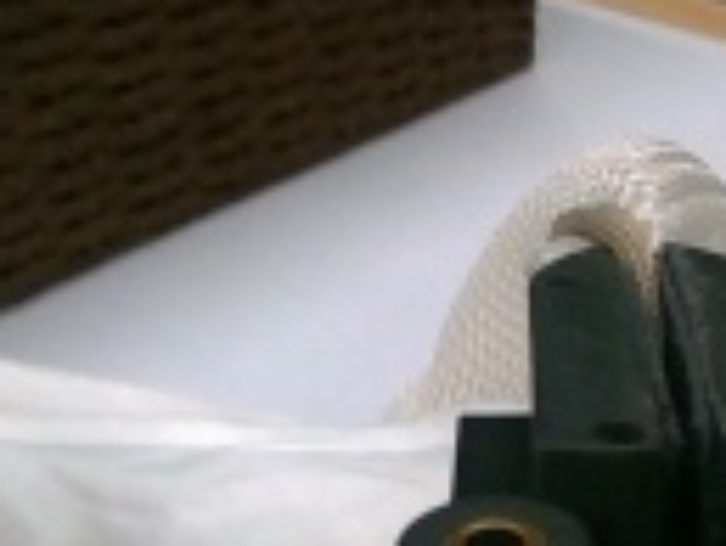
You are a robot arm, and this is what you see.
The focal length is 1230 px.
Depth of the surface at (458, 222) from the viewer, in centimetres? 40.7 cm
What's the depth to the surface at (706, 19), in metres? 0.555 m
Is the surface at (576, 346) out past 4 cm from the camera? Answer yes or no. Yes
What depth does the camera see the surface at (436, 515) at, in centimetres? 7.4 cm
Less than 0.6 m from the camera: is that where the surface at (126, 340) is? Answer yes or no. Yes
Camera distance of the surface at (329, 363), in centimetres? 34.8 cm
